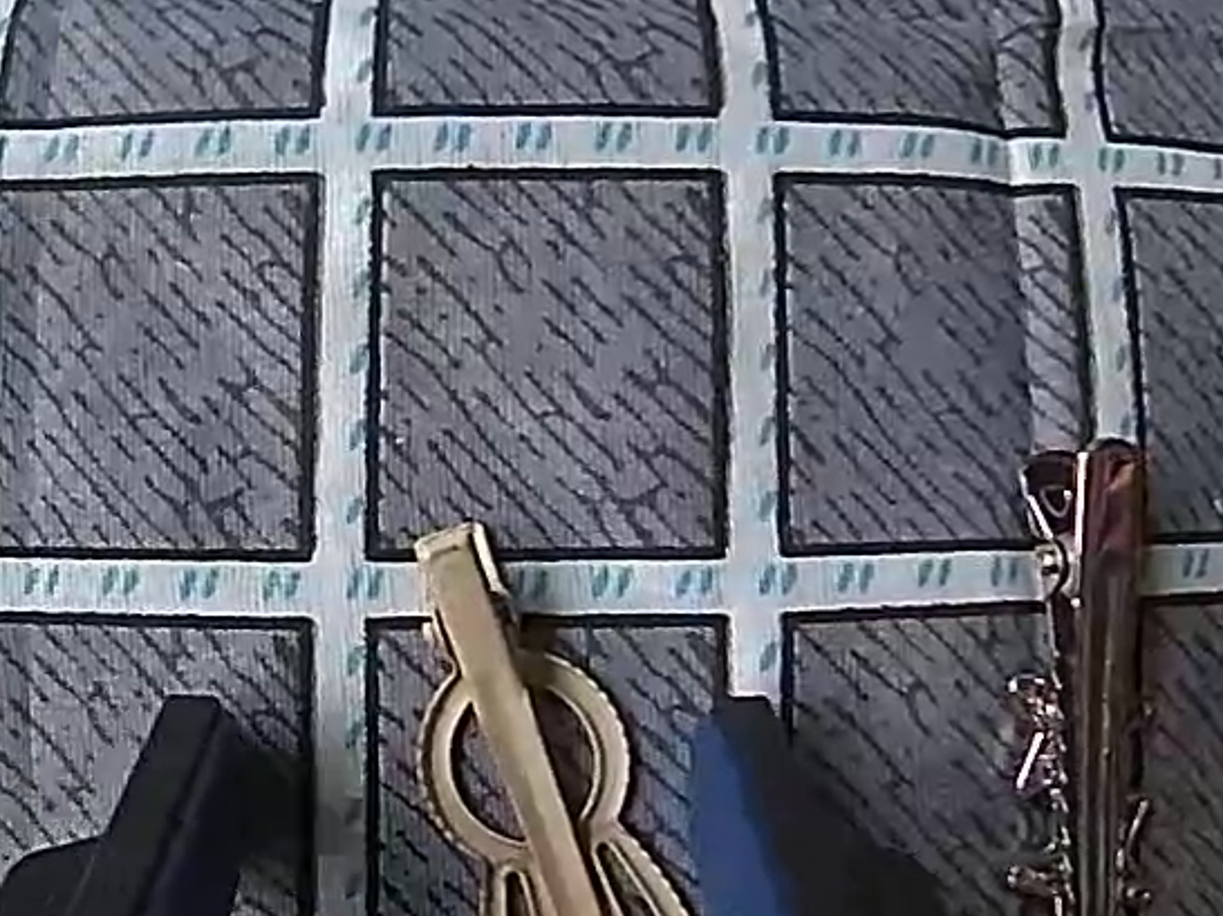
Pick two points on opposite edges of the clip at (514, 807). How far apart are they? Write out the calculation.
Real size ≈ 1.8 cm
Opposite edges: (444, 831), (631, 769)
Size in the image = √((631 − 444)² + (831 − 769)²) = 197 px
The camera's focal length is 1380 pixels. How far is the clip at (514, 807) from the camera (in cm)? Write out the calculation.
Distance from the camera = focal length × real size / size in the image = 1380 × 1.8 / 197 = 12.6 cm
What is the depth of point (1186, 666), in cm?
12.8
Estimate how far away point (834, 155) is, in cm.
13.6
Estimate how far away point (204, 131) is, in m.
0.135
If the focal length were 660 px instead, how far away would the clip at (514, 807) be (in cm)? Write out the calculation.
Distance from the camera = focal length × real size / size in the image = 660 × 1.8 / 197 = 6.0 cm
